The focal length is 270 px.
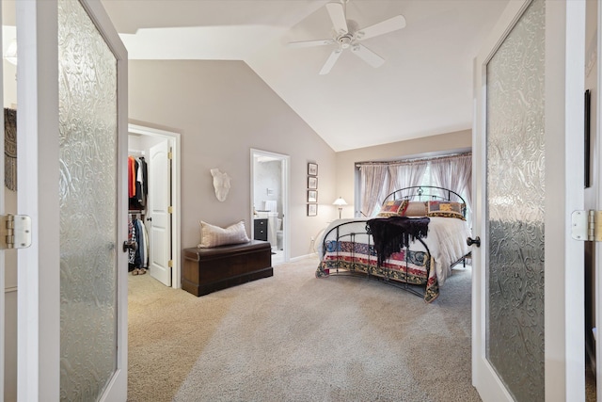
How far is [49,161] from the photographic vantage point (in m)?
0.77

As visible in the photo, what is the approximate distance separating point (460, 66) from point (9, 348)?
449cm

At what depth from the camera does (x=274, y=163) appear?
23.5 ft

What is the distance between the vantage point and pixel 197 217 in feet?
11.8

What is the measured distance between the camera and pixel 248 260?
144 inches

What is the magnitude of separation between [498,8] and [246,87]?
3166 millimetres

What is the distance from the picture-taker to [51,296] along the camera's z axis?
775mm

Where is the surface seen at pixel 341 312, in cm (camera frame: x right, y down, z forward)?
(40, 109, 265)

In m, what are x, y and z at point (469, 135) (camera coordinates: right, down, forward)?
(2.77, -1.08, 4.41)

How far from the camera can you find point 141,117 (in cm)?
309

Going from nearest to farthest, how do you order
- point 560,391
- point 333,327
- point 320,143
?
1. point 560,391
2. point 333,327
3. point 320,143

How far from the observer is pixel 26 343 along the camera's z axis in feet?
2.31

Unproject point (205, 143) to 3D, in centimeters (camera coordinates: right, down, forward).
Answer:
(-131, -79, 371)

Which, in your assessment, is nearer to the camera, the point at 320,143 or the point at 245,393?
the point at 245,393

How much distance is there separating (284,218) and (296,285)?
1.62 m

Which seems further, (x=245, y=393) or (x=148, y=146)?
(x=148, y=146)

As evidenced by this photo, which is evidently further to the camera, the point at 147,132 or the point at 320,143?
the point at 320,143

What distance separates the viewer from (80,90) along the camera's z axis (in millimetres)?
1025

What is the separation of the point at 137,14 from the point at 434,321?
3.53 metres

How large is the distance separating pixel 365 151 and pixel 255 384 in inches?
195

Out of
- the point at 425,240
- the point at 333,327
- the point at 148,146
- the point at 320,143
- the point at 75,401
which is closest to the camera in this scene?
the point at 75,401

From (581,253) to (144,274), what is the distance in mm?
4686

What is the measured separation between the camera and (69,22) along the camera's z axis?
3.05 feet
